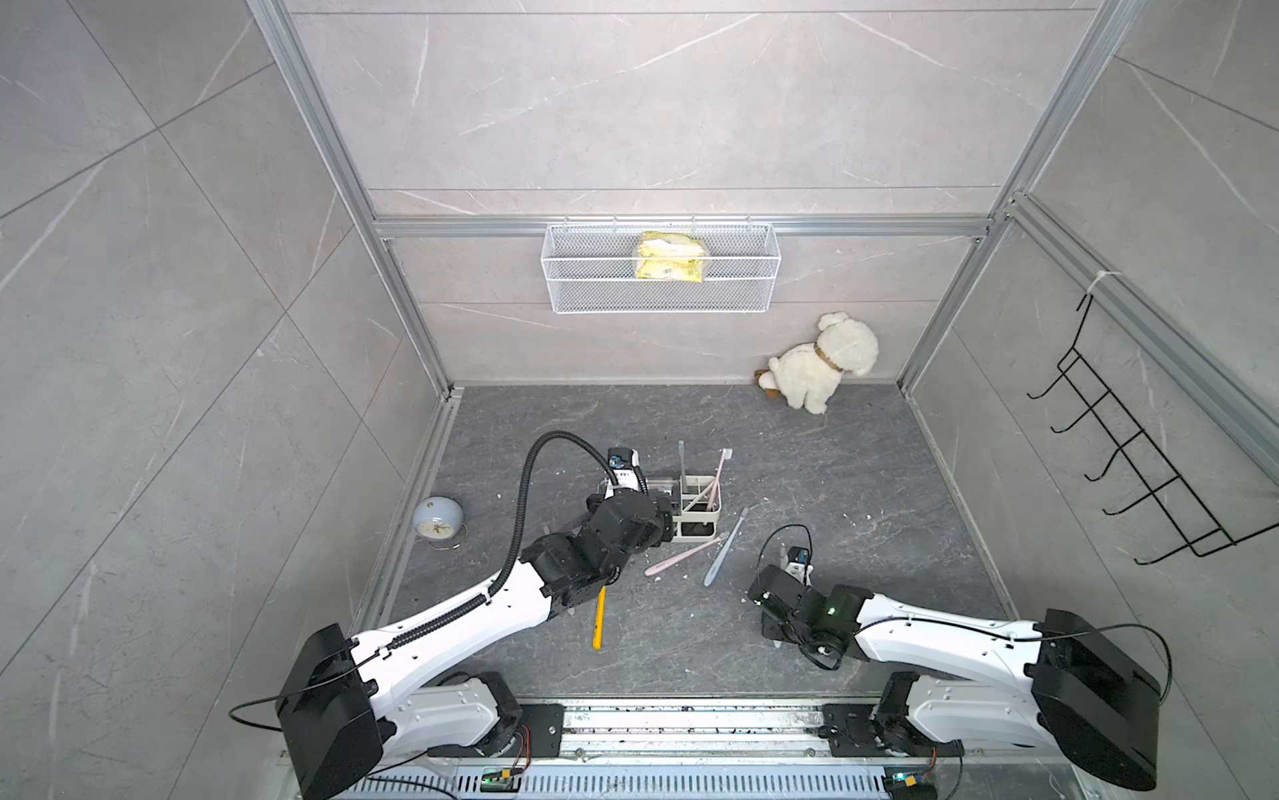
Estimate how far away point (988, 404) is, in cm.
99.1
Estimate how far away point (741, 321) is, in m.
1.121
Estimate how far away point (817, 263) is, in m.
1.019
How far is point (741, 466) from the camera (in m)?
1.077
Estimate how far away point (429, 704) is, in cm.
54.4
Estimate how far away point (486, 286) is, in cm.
105.3
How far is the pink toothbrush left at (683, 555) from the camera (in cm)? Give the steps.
Physical size ≈ 17.5 cm
Edge pixels: (643, 575), (723, 535)
Size in pixels = sqrt((723 - 643)^2 + (575 - 535)^2) = 89 px
Focal length ≈ 490 px
Depth = focal length * physical size / size in pixels = 490 * 17.5 / 89 = 96.3 cm
